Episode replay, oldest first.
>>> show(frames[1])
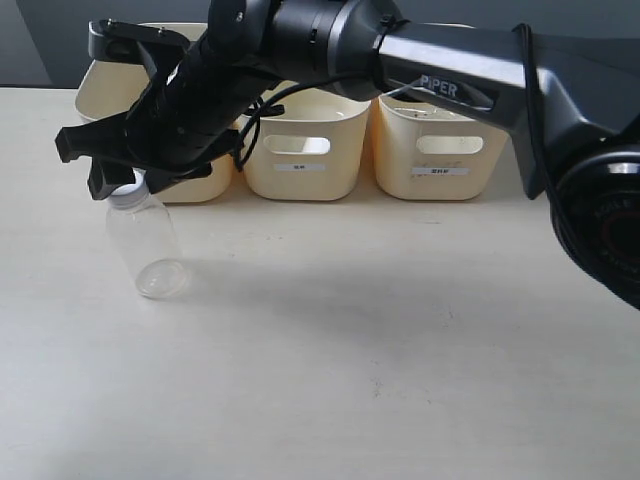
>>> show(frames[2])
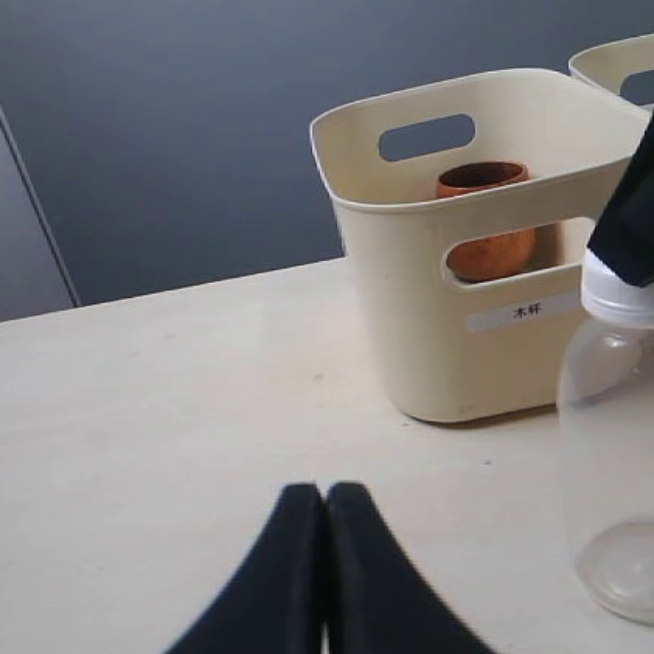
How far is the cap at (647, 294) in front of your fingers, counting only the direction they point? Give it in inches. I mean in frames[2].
6.2
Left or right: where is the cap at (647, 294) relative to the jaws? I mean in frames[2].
right
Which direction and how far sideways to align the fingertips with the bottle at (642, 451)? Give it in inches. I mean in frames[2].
right: 4.9
